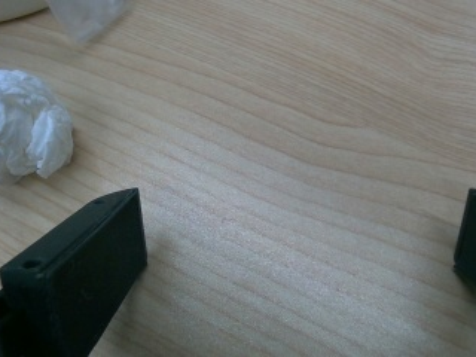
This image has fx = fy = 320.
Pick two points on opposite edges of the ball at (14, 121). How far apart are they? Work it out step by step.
Real span ≈ 3.2 cm
Edge pixels: (14, 70), (14, 180)
Span in the image = 180 - 70 = 110 px
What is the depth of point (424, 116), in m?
0.116
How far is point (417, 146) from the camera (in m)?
0.110
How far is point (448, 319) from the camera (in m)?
0.086
